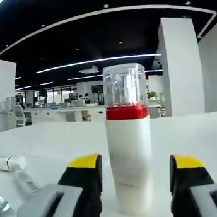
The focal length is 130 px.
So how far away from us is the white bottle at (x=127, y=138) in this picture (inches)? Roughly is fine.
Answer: Its depth is about 4 in.
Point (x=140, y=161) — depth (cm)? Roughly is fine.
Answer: 11 cm, roughly.
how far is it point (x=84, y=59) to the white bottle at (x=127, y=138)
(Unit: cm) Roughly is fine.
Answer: Around 453 cm, point to point.
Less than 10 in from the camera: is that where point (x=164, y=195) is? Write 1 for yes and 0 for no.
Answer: 1
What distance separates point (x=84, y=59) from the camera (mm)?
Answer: Point (x=84, y=59) sits about 4247 mm away.
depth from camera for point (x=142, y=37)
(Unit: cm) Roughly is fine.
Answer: I'd say 304 cm.
